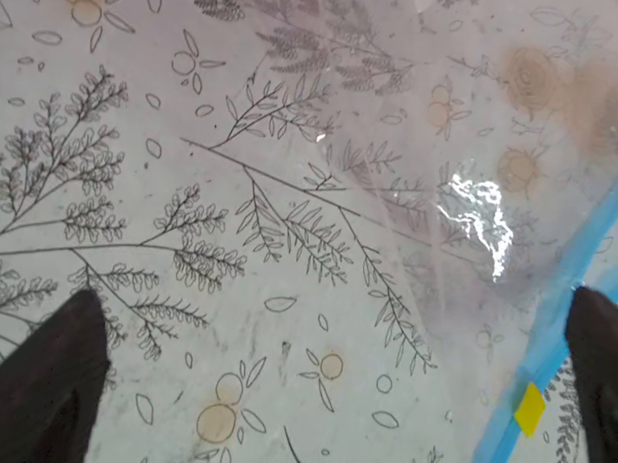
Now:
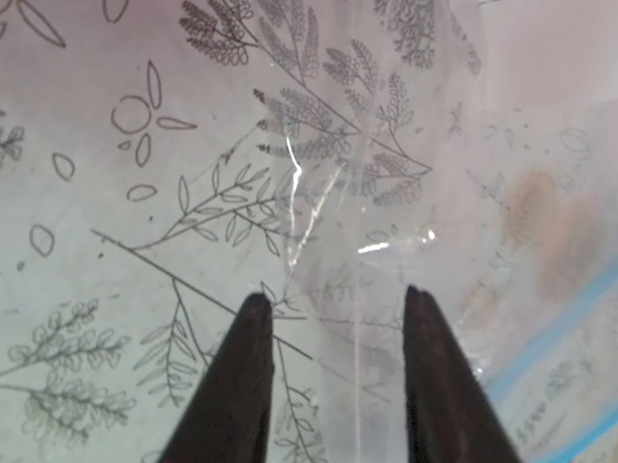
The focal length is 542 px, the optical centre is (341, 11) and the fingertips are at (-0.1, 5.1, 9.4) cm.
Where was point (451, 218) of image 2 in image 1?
[453, 97]
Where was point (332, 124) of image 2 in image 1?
[320, 43]
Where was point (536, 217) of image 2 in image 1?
[541, 86]
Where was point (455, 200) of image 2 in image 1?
[450, 82]
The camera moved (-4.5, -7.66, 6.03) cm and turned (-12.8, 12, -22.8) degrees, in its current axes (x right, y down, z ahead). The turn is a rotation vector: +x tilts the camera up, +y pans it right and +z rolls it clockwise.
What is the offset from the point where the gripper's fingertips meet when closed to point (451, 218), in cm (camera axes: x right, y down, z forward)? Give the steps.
In image 1: (453, 97)
Lens distortion: small
Corrected for the turn = (453, 97) rotated by (12.8, -12, 22.8) degrees = (323, -9)
Shift in y = -9 − 218 = -227 px
Pixels from centre = -9 − 11 = -20 px
Depth = (focal length × move down − pixels from centre × move ahead) ÷ shift = (542 × (-7.66) − (-20) × 6.03) ÷ (-227) = (-4151.72 − (-120.6)) ÷ (-227) = -4031.12 ÷ (-227) = 17.8 cm
Right of the camera ≈ 3.6 cm
Down from the camera ≈ 6.4 cm
From the fingertips = (right, down, depth) − fingertips = (3.6, 6.4, 17.8) − (-0.1, 5.1, 9.4) = (3.7, 1.3, 8.4) cm
Would the fingertips close on that exact spot? no
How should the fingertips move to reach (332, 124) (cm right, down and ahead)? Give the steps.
In image 1: (320, 43)
Lens distortion: small
Corrected for the turn = (320, 43) rotated by (12.8, -12, 22.8) degrees = (218, -111)
Shift in y = -111 − 124 = -235 px
Pixels from centre = -111 − 11 = -122 px
Depth = (focal length × move down − pixels from centre × move ahead) ÷ shift = (542 × (-7.66) − (-122) × 6.03) ÷ (-235) = (-4151.72 − (-735.66)) ÷ (-235) = -3416.06 ÷ (-235) = 14.5 cm
Right of the camera ≈ -0.2 cm
Down from the camera ≈ 2.8 cm
From the fingertips = (right, down, depth) − fingertips = (-0.2, 2.8, 14.5) − (-0.1, 5.1, 9.4) = (-0.1, -2.3, 5.1) cm
Would the fingertips close on that exact spot? no
